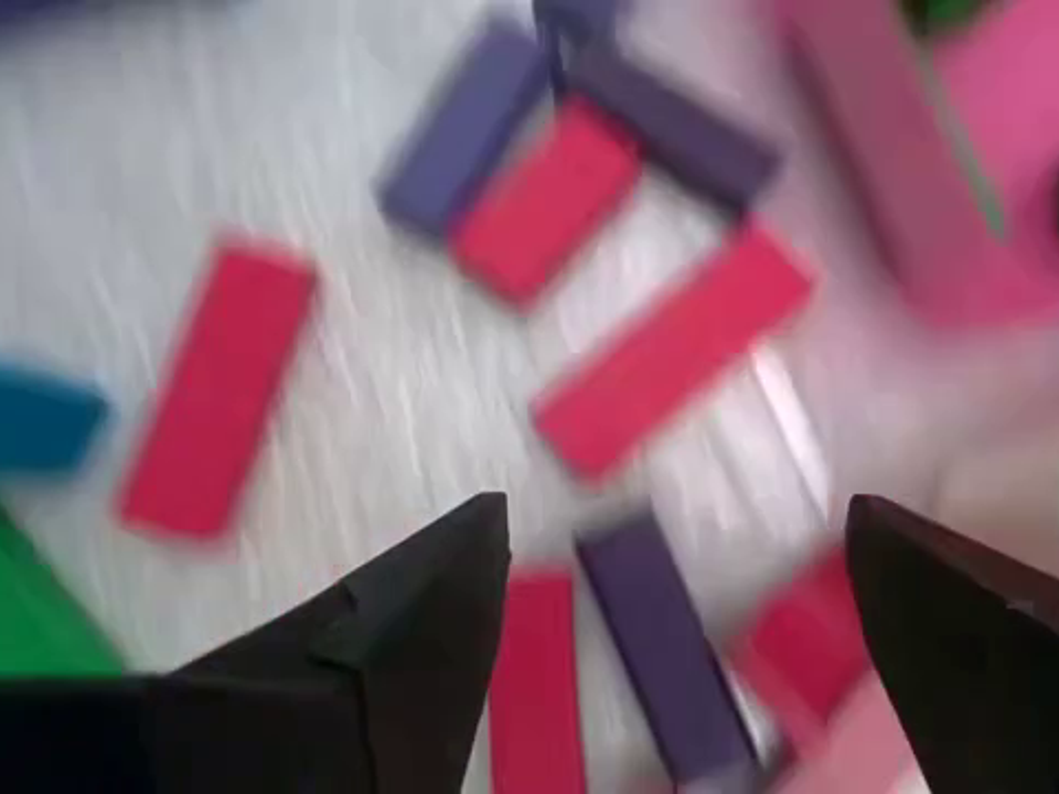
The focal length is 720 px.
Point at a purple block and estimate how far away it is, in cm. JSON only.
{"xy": [627, 561], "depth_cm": 19.9}
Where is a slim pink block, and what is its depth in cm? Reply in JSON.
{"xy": [190, 470], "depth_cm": 20.7}
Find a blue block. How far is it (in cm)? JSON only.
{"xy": [5, 420], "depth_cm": 18.9}
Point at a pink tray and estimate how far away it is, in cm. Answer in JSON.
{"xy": [1053, 62], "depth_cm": 23.6}
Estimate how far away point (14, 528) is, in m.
0.22
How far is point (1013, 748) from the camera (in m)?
0.07
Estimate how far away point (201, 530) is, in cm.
20.4
